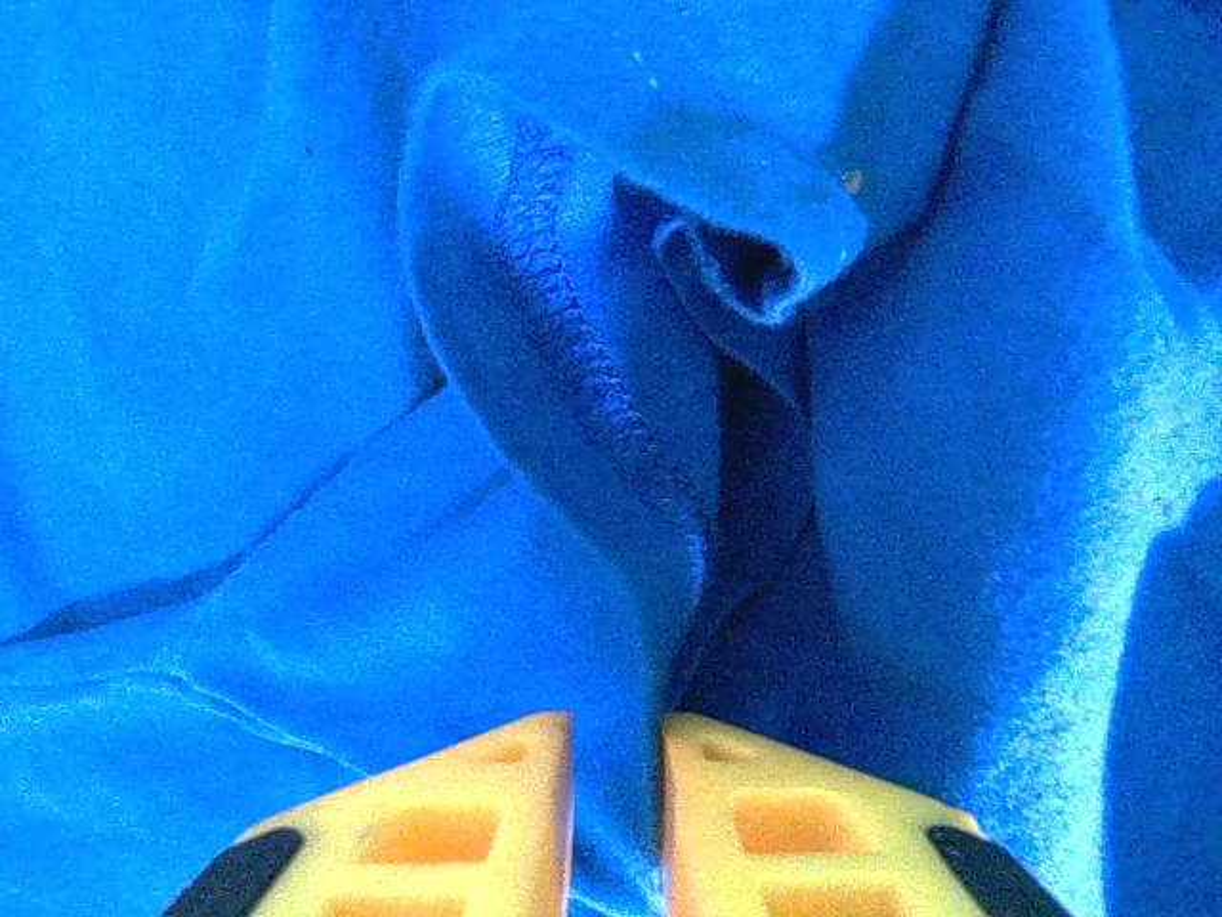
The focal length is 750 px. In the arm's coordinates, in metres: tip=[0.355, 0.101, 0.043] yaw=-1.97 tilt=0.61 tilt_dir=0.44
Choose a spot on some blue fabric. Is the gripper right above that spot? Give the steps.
Blue fabric: pixel (485, 363)
Spot straight below the gripper: (656, 716)
Gap right in the picture ≈ -0.021 m
Gap up in the picture ≈ 0.049 m
Picture right, in the arm's axes = (cos(yaw), sin(yaw)) = (cos(-1.97), sin(-1.97)) = (-0.389, -0.921)
Picture up, in the arm's axes = (-sin(yaw), cos(yaw)) = (0.921, -0.389)
Move = gap right × picture right + gap up × picture up = -0.021 × (-0.389, -0.921) + 0.049 × (0.921, -0.389) = (0.053, 0.000) m
Goal = tip + move = (0.355, 0.101) + (0.053, 0.000) = (0.408, 0.101) m
Length of the move = √(0.053² + 0.000²) = 0.053 m
Lined up (within 0.02 m)? 0.053 ≥ 0.02, so no
